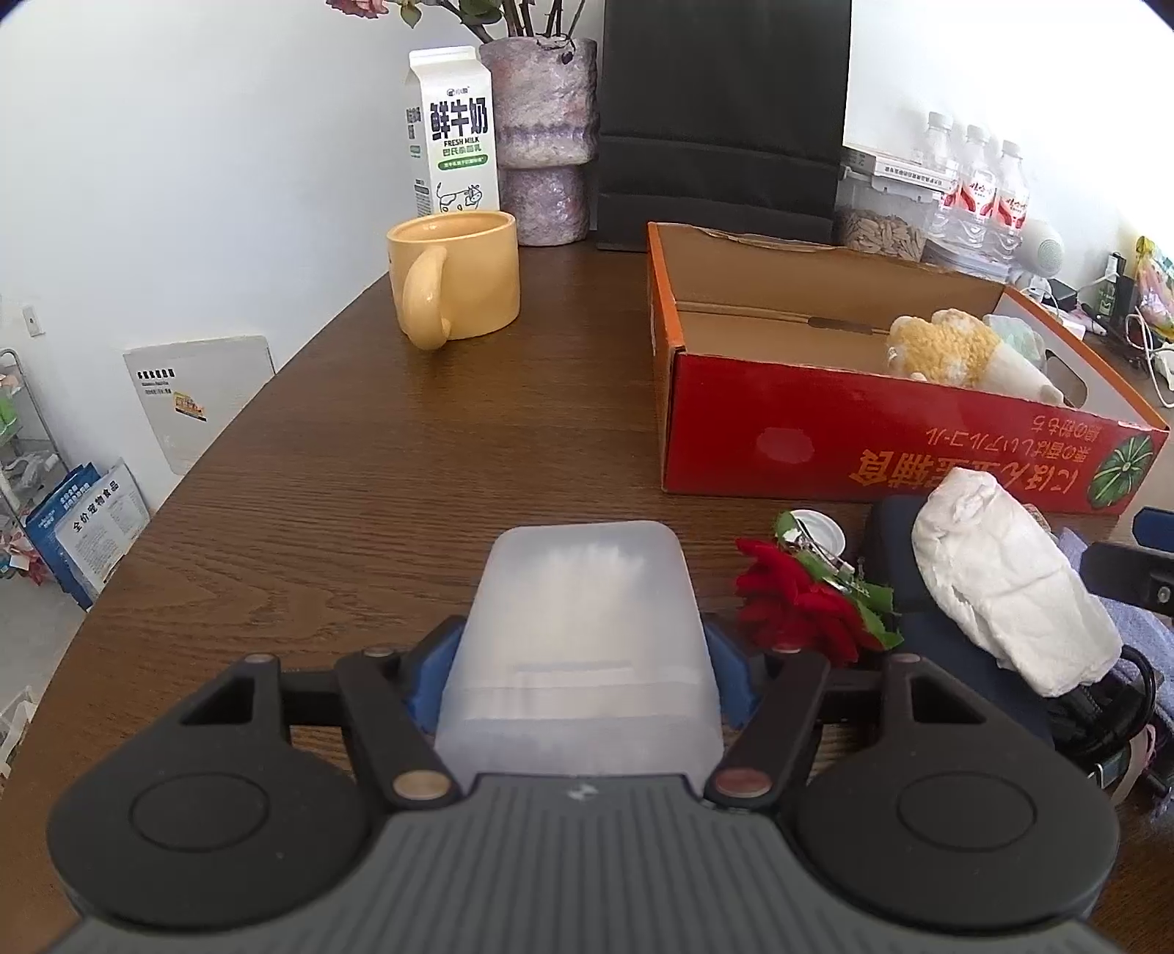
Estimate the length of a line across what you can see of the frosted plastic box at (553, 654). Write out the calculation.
True size: about 5.2 cm
Endpoints: (457, 653), (710, 656)
Size in the image = sqrt((710 - 457)^2 + (656 - 653)^2) = 253 px
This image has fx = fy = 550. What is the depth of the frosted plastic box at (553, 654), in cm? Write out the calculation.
Distance from the camera = focal length * true size / size in the image = 550 * 5.2 / 253 = 11.3 cm
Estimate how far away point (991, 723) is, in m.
0.061
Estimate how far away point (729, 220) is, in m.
0.518
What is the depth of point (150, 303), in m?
0.747
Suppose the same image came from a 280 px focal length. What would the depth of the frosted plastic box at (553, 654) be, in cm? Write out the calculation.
Distance from the camera = focal length * true size / size in the image = 280 * 5.2 / 253 = 5.8 cm
